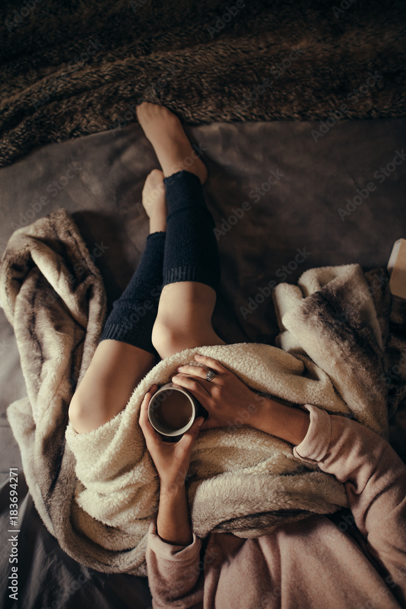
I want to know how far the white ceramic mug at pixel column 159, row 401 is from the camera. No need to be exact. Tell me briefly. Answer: The white ceramic mug at pixel column 159, row 401 sits about 636 mm away.
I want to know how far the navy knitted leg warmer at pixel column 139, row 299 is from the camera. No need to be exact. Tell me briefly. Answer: The navy knitted leg warmer at pixel column 139, row 299 sits about 785 mm away.
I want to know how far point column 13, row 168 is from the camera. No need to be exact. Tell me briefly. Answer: Point column 13, row 168 sits about 955 mm away.
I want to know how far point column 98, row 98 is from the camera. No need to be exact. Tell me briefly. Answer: Point column 98, row 98 sits about 922 mm away.
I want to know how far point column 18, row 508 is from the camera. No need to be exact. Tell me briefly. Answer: Point column 18, row 508 sits about 712 mm away.
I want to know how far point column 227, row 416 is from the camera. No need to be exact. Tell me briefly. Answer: Point column 227, row 416 sits about 649 mm away.
